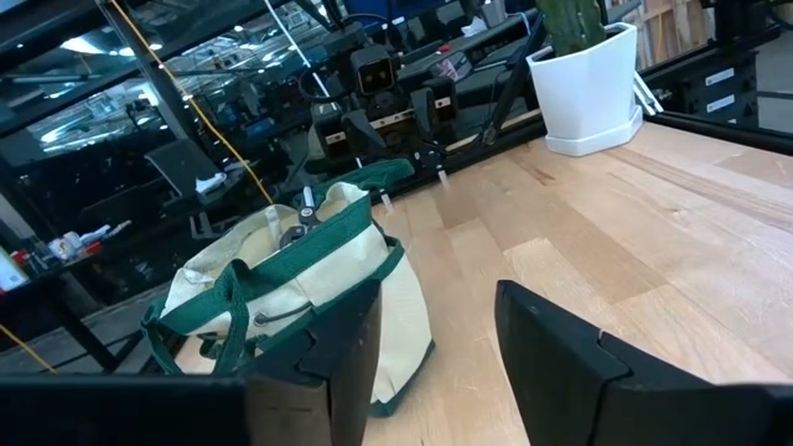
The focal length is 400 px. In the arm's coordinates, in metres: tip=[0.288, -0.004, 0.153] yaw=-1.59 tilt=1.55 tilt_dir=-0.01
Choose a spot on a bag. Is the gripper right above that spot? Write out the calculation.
Bag: pixel (252, 290)
Spot straight below the gripper: below the image
Offset right in the image ≈ -0.130 m
Offset up in the image ≈ 0.135 m
Image right, in the arm's axes = (cos(yaw), sin(yaw)) = (cos(-1.59), sin(-1.59)) = (-0.019, -1.000)
Image up, in the arm's axes = (-sin(yaw), cos(yaw)) = (1.000, -0.019)
Move = offset right × image right + offset up × image up = -0.130 × (-0.019, -1.000) + 0.135 × (1.000, -0.019) = (0.137, 0.127) m
New position = tip + move = (0.288, -0.004) + (0.137, 0.127) = (0.425, 0.123) m
Distance to move = √(0.137² + 0.127²) = 0.187 m
Lined up (within 0.02 m)? 0.187 ≥ 0.02, so no
